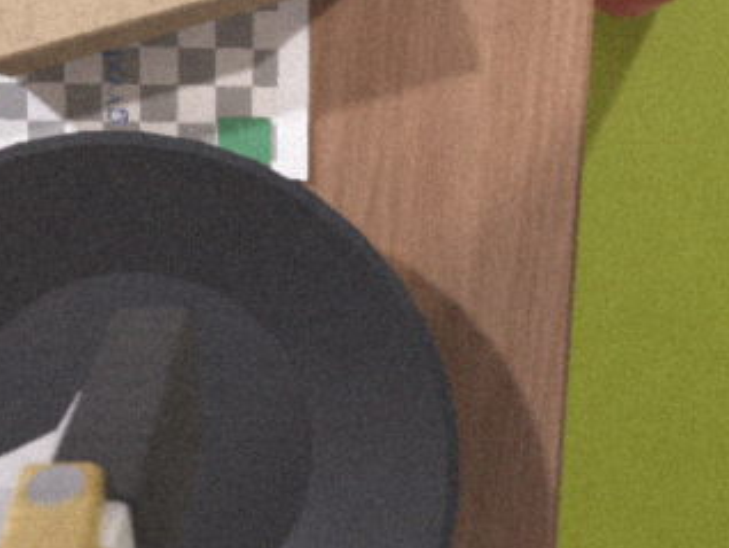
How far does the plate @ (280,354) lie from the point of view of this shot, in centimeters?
24.1 cm

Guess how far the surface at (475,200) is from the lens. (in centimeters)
24.3 cm

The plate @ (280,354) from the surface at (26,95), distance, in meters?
0.090 m

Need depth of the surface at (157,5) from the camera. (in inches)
8.1 in

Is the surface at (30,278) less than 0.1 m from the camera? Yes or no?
No

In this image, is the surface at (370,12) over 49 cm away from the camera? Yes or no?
No

